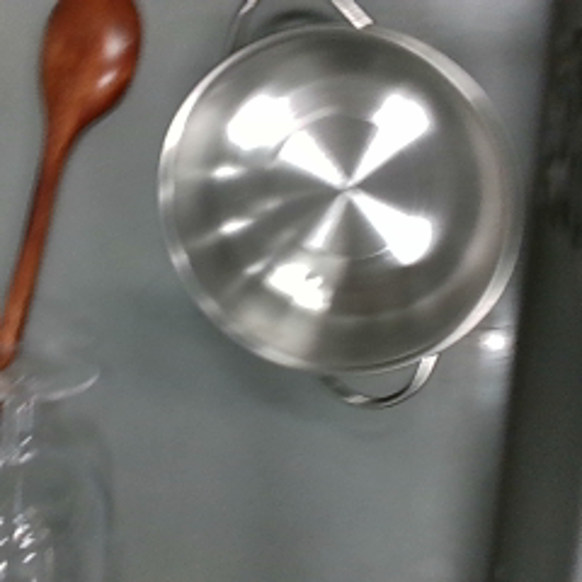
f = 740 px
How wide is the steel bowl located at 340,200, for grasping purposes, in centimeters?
about 12.0 cm
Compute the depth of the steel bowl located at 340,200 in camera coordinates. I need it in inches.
about 11.8 in
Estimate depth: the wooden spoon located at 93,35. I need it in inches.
about 11.7 in
